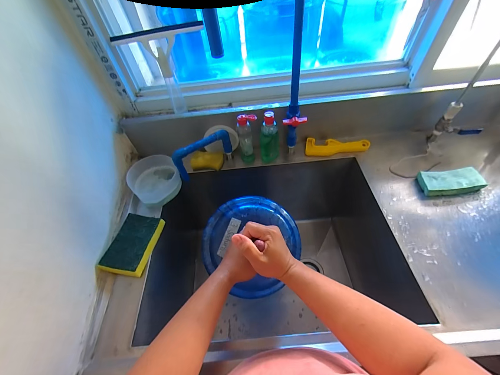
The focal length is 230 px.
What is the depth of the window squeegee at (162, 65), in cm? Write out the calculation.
Edge pixels: (110, 37), (186, 111)
Physical size ≈ 30.3 cm
Size in pixels = √((186 - 110)² + (111 - 37)²) = 106 px
Distance = focal length · physical size / size in pixels = 230 · 30.3 / 106 = 65.7 cm
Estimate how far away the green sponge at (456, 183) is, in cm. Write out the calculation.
Edge pixels: (418, 184), (484, 179)
Physical size ≈ 17.9 cm
Size in pixels = √((484 - 418)² + (184 - 179)²) = 66 px
Distance = focal length · physical size / size in pixels = 230 · 17.9 / 66 = 62.4 cm
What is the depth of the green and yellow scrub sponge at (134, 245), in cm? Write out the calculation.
Edge pixels: (144, 216), (117, 274)
Physical size ≈ 15.9 cm
Size in pixels = √((144 - 117)² + (274 - 216)²) = 64 px
Distance = focal length · physical size / size in pixels = 230 · 15.9 / 64 = 57.1 cm
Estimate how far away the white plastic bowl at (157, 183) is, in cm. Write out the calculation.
Edge pixels: (126, 179), (181, 179)
Physical size ≈ 16.8 cm
Size in pixels = 181 - 126 = 55 px
Distance = focal length · physical size / size in pixels = 230 · 16.8 / 55 = 70.3 cm
